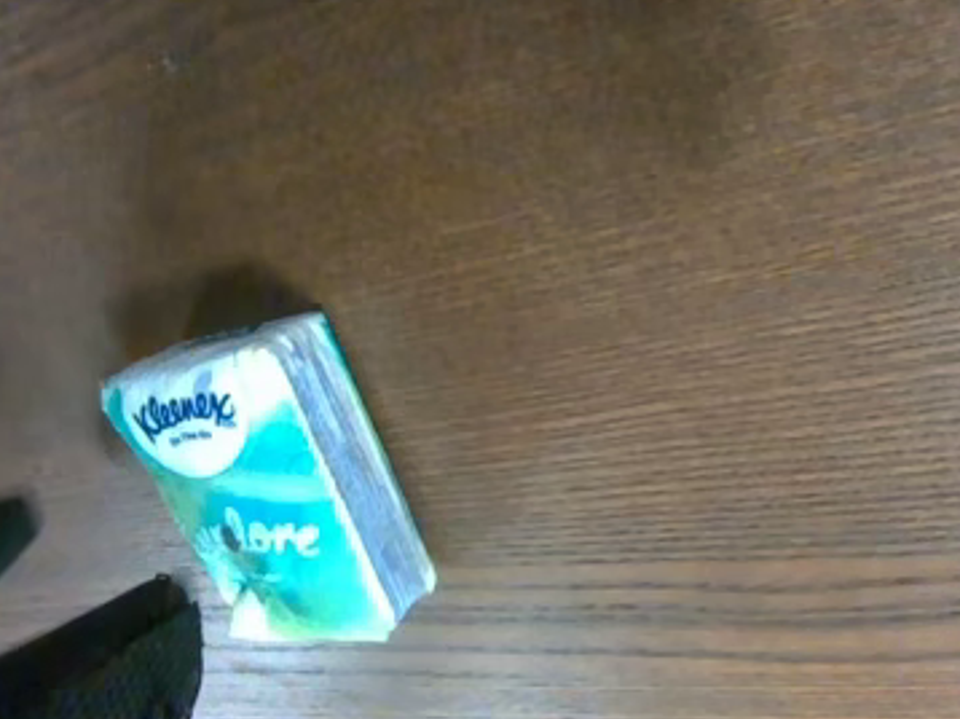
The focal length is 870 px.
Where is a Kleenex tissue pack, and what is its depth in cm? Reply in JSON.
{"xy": [234, 411], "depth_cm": 18.6}
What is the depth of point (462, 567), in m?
0.220
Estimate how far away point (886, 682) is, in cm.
19.2
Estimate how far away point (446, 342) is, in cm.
19.4
